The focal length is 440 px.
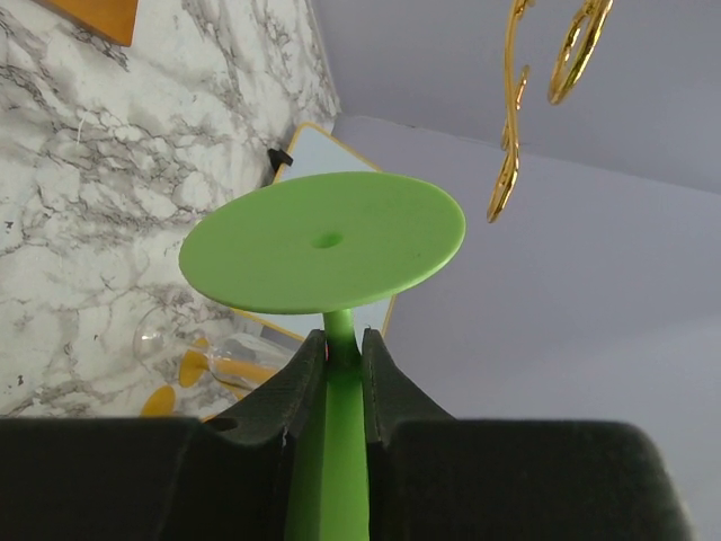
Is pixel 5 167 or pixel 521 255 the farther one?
pixel 521 255

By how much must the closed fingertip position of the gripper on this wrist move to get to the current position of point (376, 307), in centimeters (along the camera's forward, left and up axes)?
(62.6, -2.9, -3.6)

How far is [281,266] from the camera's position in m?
0.107

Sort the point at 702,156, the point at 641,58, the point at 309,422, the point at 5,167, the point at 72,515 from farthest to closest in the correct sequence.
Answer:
1. the point at 702,156
2. the point at 641,58
3. the point at 5,167
4. the point at 309,422
5. the point at 72,515

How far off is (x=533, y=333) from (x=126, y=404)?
2.325 feet

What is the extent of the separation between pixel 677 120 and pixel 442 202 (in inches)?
32.26

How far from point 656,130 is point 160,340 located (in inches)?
33.90

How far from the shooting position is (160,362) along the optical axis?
22.40 inches

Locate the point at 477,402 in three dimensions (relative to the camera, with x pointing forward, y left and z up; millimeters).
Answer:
(855, -219, -246)

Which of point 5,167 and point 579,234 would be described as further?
point 579,234

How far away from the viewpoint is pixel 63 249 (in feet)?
1.237

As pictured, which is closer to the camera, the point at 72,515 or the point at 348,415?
the point at 72,515

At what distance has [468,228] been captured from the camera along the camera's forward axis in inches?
37.06

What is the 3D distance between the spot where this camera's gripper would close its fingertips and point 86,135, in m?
0.346

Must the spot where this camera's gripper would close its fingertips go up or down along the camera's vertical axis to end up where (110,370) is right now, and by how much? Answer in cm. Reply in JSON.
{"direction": "down", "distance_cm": 8.4}

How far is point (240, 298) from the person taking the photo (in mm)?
100

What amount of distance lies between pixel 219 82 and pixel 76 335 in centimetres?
32.6

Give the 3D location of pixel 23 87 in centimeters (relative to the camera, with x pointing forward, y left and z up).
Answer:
(30.9, 24.1, 13.3)

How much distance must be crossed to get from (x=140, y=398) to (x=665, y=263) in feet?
3.090

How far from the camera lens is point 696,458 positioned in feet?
2.560

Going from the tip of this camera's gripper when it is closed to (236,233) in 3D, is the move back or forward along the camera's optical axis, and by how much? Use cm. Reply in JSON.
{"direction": "back", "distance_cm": 3.1}

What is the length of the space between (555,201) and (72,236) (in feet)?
2.817

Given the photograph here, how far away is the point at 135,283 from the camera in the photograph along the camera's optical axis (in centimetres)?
48.1

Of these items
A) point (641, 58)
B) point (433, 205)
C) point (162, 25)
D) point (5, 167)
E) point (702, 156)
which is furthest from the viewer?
point (702, 156)

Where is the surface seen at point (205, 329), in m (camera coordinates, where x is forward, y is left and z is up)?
(0.664, 0.239, -0.081)

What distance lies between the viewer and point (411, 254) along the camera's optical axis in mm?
105

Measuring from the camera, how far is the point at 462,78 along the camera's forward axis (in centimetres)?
79.0
